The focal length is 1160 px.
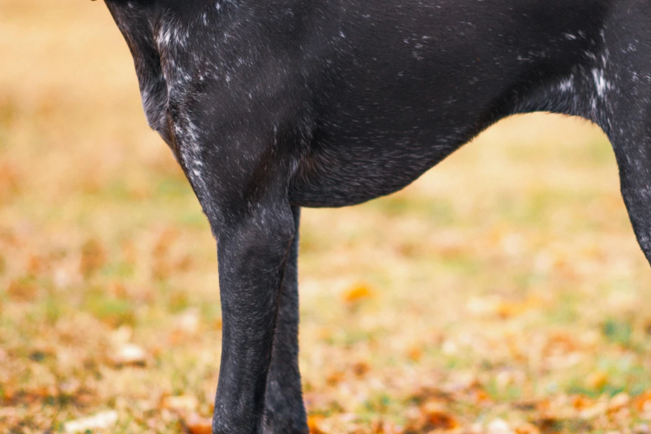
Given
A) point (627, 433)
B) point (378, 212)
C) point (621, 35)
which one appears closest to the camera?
point (621, 35)

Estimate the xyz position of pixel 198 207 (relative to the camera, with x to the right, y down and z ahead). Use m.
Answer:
(-0.96, -0.07, 9.00)

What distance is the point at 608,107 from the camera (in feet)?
12.2

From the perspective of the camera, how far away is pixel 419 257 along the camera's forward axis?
7.84 meters

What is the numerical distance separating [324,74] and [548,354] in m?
2.82

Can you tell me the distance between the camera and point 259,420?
400cm

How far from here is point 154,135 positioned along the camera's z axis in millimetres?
11235

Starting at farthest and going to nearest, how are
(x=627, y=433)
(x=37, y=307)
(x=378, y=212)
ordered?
(x=378, y=212), (x=37, y=307), (x=627, y=433)

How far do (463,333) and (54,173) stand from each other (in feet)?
15.0

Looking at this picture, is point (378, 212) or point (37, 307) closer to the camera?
point (37, 307)

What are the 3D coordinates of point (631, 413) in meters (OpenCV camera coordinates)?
(1.40, 0.90, 5.21)

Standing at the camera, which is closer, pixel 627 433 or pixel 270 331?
pixel 270 331

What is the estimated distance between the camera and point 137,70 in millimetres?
4095

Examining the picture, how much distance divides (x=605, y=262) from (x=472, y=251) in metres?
0.91

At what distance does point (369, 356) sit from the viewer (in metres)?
6.18

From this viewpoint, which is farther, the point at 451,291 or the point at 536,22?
the point at 451,291

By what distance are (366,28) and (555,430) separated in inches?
86.0

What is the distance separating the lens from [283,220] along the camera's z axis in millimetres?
3875

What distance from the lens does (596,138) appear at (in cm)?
1099

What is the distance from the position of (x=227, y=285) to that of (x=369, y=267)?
3.79 metres

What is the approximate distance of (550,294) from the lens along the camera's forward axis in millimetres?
7064

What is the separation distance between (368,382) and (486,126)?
211 cm

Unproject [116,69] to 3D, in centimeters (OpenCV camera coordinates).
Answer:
(-240, -171, 1369)
